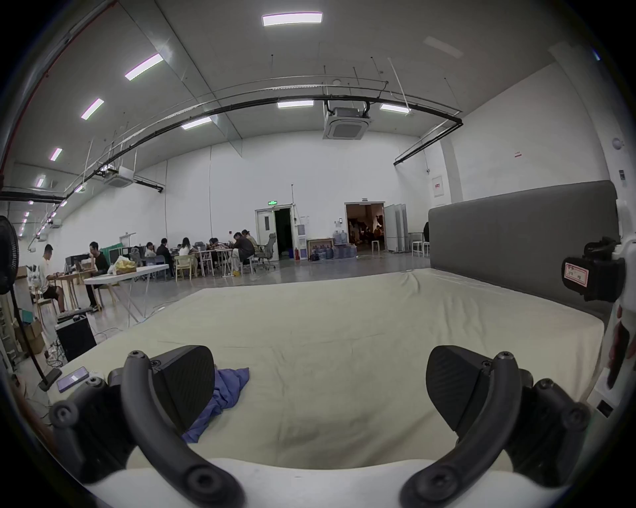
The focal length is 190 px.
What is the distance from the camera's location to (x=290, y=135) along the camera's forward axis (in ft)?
22.05

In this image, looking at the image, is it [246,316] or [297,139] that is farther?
[297,139]

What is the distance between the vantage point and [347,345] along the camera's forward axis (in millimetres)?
536

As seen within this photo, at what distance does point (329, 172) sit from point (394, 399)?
762.1cm

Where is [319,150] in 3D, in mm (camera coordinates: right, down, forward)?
(62, -4230, 6899)

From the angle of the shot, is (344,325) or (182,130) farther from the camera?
(182,130)

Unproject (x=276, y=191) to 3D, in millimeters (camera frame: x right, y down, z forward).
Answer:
(-1620, -2444, 6937)

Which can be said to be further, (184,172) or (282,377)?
(184,172)

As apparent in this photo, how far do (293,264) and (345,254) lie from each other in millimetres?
1826

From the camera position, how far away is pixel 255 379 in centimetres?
39.1

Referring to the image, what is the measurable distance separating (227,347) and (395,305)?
27.84 inches

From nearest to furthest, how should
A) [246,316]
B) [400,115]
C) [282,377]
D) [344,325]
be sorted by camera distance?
[282,377] → [344,325] → [246,316] → [400,115]

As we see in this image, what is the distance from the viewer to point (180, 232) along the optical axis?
21.876 ft

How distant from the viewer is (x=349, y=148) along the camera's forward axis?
22.890 ft

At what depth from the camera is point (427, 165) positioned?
7.16 m

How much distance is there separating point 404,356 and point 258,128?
319.35 inches

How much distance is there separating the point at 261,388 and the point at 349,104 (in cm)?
710.8

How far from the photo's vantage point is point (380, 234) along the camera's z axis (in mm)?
7996

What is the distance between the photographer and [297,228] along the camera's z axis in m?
6.90

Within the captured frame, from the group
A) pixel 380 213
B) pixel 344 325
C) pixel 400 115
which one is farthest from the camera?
pixel 380 213

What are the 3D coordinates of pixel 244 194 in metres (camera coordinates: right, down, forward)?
(-2.910, -2.380, 6.831)

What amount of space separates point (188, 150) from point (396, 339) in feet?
31.65

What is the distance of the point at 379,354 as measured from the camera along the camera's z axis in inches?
18.25
